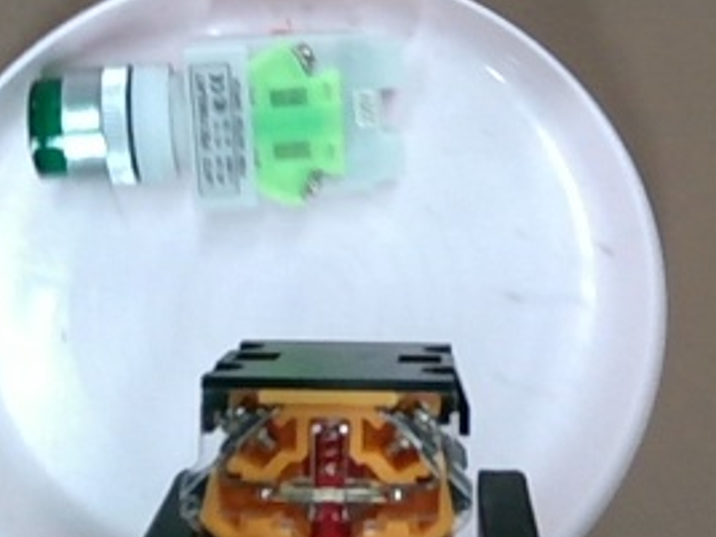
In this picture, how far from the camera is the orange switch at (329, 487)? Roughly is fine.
0.15 meters
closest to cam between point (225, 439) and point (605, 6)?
point (225, 439)
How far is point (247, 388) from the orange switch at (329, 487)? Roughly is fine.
0.02 meters
